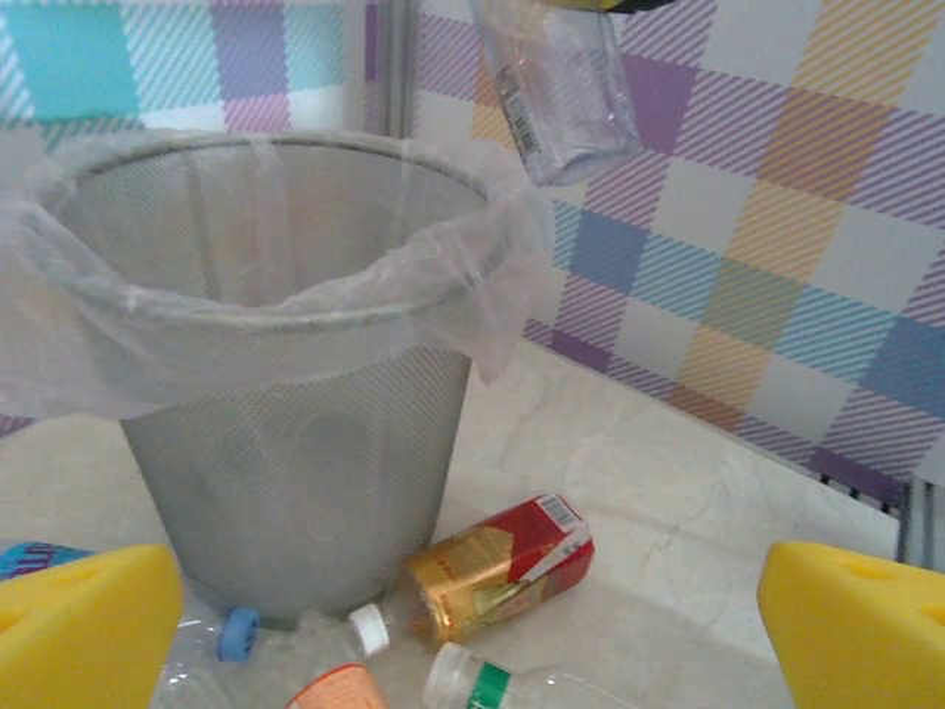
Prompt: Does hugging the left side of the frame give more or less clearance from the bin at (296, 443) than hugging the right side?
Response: Less

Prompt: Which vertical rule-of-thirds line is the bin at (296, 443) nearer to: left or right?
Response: Left

